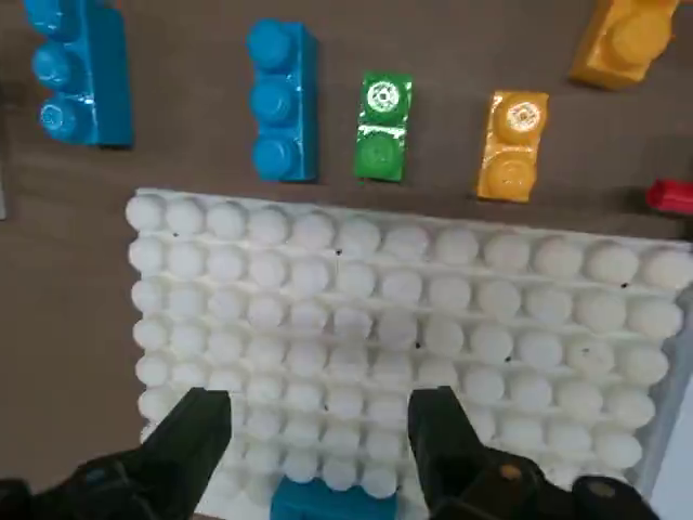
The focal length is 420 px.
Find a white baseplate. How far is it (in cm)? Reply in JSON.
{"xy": [541, 326], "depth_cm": 27.5}
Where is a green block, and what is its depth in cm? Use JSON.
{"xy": [381, 127], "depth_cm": 24.7}
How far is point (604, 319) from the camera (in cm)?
26.1
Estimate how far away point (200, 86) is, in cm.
30.8
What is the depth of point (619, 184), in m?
0.28
